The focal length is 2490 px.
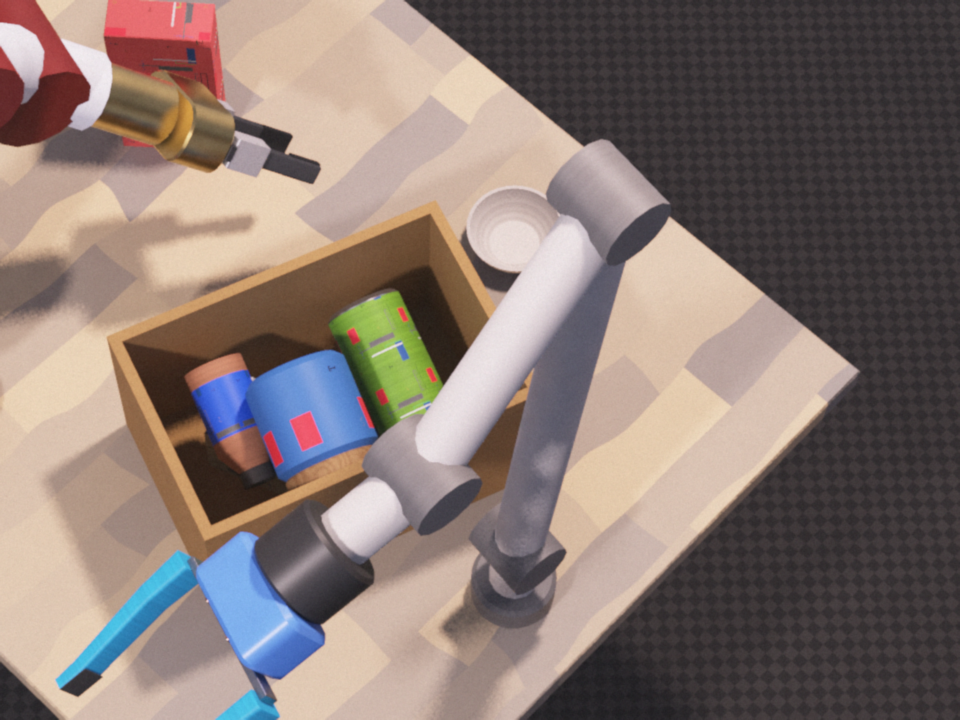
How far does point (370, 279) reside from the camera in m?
2.150

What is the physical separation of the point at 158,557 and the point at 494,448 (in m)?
0.308

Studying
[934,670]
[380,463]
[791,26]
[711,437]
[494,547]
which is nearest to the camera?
[380,463]

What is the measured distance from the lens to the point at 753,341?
2244mm

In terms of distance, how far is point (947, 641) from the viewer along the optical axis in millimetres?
2879

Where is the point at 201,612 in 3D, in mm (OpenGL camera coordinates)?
(-236, -214, -2113)

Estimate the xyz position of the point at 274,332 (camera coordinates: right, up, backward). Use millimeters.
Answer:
(-178, 24, -2150)

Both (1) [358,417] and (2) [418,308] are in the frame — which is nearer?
(1) [358,417]

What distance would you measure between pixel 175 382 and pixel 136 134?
226 mm

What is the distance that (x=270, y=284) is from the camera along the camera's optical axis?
207.2cm

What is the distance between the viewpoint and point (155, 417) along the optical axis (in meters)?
2.005

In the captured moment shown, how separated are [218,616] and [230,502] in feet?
1.640

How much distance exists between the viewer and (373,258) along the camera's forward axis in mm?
2119

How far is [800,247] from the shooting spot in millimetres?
3105

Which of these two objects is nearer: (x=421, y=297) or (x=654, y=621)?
(x=421, y=297)

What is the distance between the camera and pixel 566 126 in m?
3.173

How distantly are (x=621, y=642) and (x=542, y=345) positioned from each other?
4.286 ft

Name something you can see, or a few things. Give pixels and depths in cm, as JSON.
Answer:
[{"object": "bottle", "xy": [231, 418], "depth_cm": 205.6}, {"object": "can", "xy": [386, 357], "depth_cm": 207.5}]
